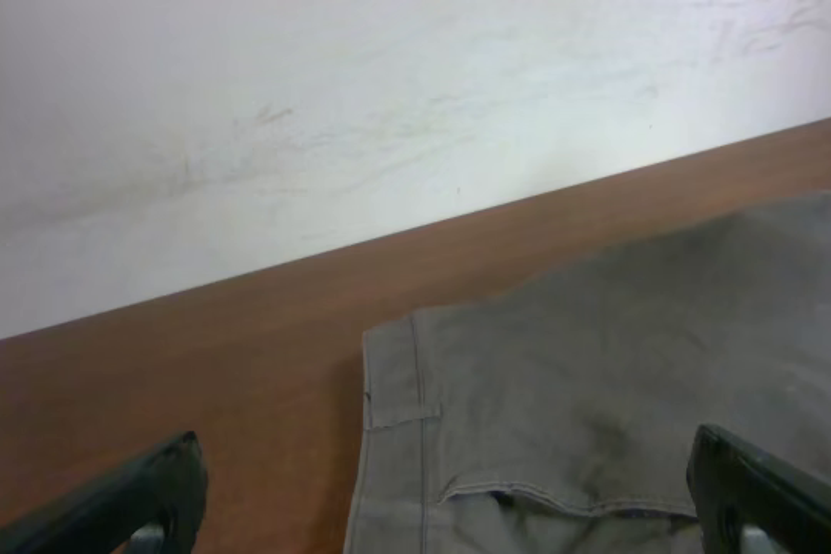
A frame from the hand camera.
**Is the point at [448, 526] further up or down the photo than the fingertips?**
down

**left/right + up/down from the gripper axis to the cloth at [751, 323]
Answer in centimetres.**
19.7 to the right / 9.7 down

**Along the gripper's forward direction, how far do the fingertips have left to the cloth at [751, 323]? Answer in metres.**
0.208

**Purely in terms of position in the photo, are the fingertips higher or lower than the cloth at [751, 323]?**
lower

